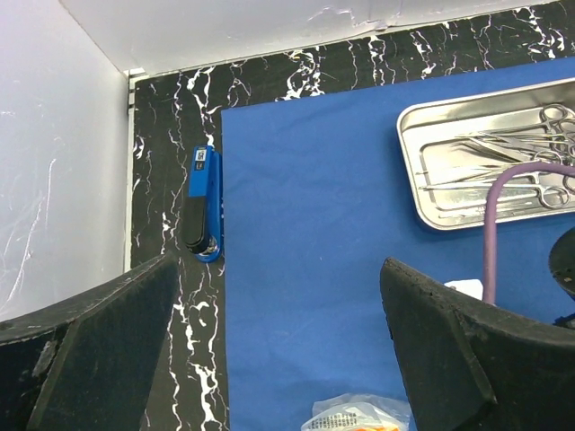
Find which of the spot at pixel (163, 281) and the spot at pixel (449, 82) lies farther from the camera.
Answer: The spot at pixel (449, 82).
Depth estimate for the spot at pixel (104, 35), please.
Answer: 19.4 inches.
distance the spot at pixel (104, 35) and the spot at pixel (152, 83)
Answer: 3.5 inches.
Which is nearest the camera out of the spot at pixel (497, 95) and the spot at pixel (152, 83)?
Answer: The spot at pixel (497, 95).
